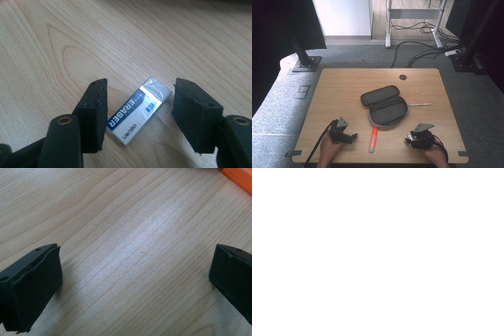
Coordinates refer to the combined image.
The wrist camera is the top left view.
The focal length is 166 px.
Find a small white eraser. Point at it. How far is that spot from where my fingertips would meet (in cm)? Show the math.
Where the fingertips would meet: pixel (139, 94), depth ≈ 11.2 cm
Small white eraser: pixel (138, 110), depth ≈ 9.7 cm
Ahead = object depth - fingertip depth = 9.7 - 11.2 = -1.5 cm
Right of the fingertips ≈ -0.2 cm
Down from the fingertips ≈ 0.8 cm
Distance = √(ahead² + right² + down²) = √((-1.5)² + (-0.2)² + 0.8²) = 1.7 cm
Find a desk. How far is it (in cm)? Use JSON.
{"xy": [34, 59], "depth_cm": 12.9}
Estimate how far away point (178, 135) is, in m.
0.101
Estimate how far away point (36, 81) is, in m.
0.121
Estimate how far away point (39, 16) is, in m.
0.148
